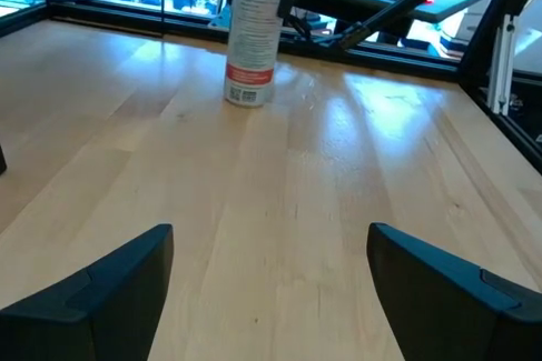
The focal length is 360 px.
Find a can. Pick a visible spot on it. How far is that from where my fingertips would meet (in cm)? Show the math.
Where the fingertips would meet: pixel (266, 239), depth ≈ 11.0 cm
Can: pixel (255, 31), depth ≈ 38.4 cm
Forward = object depth − fingertip depth = 38.4 − 11.0 = 27.4 cm
Right of the fingertips ≈ 1.4 cm
Down from the fingertips ≈ -17.4 cm
Total distance = √(forward² + right² + down²) = √(27.4² + 1.4² + (-17.4)²) = 32.5 cm
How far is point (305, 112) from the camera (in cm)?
44.6
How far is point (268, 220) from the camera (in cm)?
28.4
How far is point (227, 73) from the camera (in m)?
0.43
